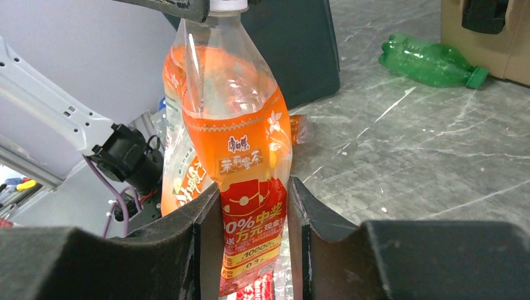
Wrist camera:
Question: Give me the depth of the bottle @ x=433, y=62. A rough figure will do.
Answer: roughly 424 mm

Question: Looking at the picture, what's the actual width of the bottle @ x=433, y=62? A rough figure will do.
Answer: roughly 63 mm

